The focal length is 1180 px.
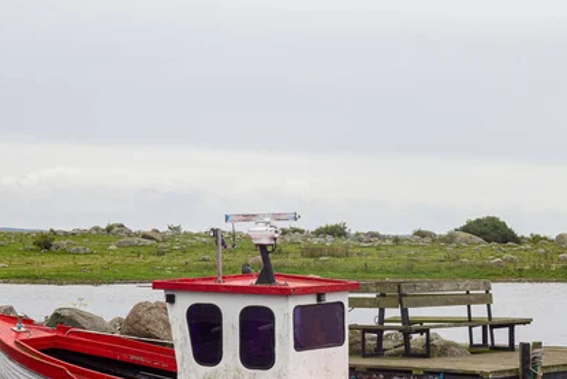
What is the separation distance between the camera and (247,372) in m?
23.9

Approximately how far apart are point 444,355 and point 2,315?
11951mm

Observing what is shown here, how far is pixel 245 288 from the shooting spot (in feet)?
77.3

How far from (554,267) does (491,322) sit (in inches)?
1881

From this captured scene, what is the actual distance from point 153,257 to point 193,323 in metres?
52.4

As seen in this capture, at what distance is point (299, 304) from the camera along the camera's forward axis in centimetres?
2366

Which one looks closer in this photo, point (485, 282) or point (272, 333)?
point (272, 333)

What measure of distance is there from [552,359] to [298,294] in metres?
7.09

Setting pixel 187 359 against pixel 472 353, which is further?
pixel 472 353

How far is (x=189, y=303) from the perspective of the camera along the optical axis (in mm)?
24414

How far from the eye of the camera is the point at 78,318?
3339 centimetres

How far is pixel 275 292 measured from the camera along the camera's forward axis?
2333 cm

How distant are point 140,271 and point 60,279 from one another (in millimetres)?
4859

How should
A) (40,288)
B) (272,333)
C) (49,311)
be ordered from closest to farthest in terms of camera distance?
(272,333)
(49,311)
(40,288)

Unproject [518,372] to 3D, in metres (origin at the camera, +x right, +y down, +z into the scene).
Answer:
(4.91, 3.83, 24.73)

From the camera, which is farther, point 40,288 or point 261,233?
point 40,288

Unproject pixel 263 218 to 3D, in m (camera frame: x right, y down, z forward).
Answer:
(-0.43, 0.60, 24.77)

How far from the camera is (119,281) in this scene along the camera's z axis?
66.9 m

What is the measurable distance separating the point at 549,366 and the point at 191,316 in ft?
25.3

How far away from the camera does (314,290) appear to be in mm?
23799

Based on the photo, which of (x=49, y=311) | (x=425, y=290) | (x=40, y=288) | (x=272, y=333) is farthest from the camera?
(x=40, y=288)

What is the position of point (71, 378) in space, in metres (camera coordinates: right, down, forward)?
(-4.71, 4.20, 26.12)

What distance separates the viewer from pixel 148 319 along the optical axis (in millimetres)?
32033
